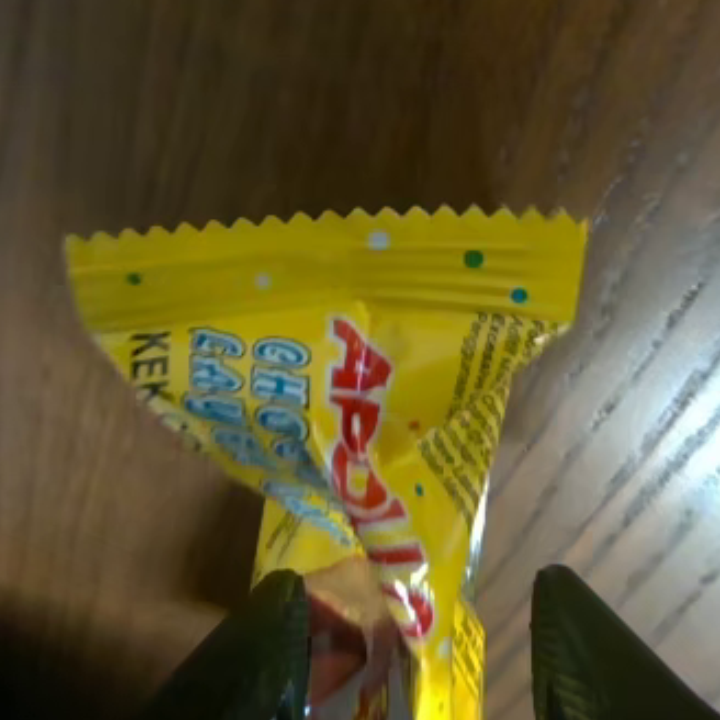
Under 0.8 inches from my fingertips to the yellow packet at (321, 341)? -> no
